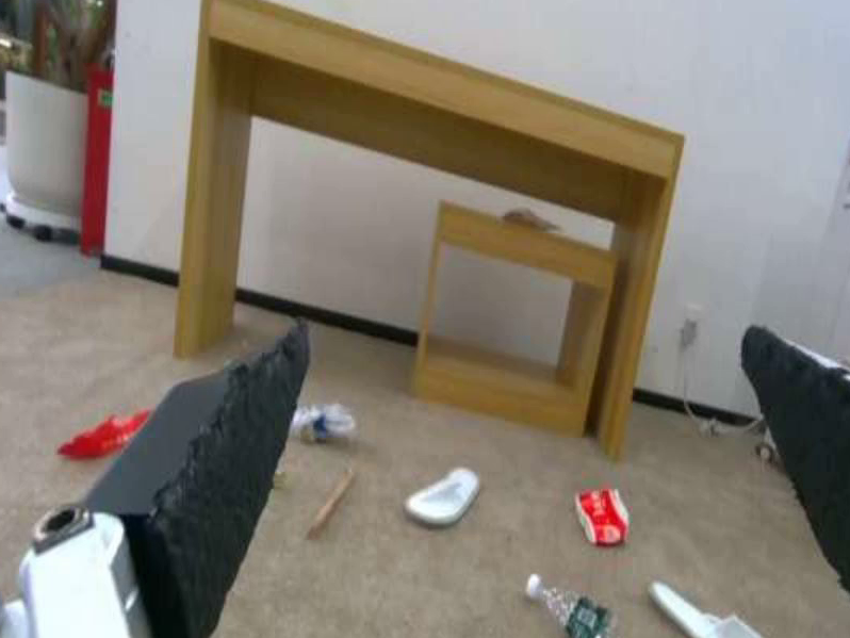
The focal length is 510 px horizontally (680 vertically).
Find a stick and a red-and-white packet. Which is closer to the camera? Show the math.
Stick: pixel (342, 486), depth ≈ 109.4 cm
Red-and-white packet: pixel (602, 510), depth ≈ 124.0 cm
Comparison: 109.4 < 124.0
Answer: stick
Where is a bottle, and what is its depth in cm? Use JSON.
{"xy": [587, 622], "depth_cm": 87.0}
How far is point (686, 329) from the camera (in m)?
2.272
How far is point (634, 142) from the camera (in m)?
1.514
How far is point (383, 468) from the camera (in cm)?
123.0
